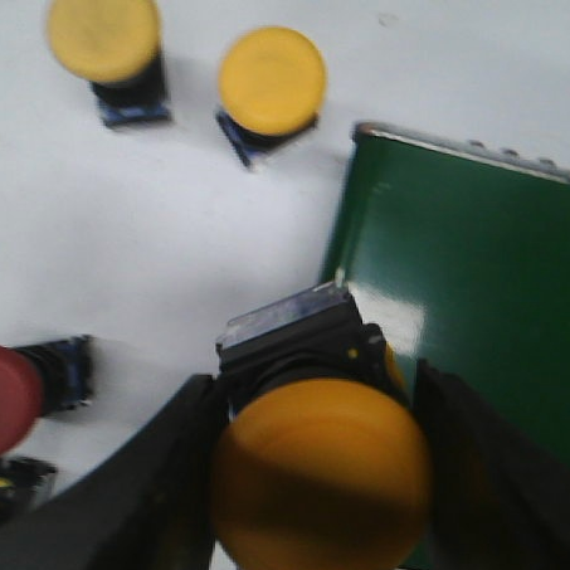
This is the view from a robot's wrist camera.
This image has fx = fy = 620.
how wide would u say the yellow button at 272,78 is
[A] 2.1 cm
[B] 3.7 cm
[B] 3.7 cm
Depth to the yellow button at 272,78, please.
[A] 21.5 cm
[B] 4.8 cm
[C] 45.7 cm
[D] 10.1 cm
[A] 21.5 cm
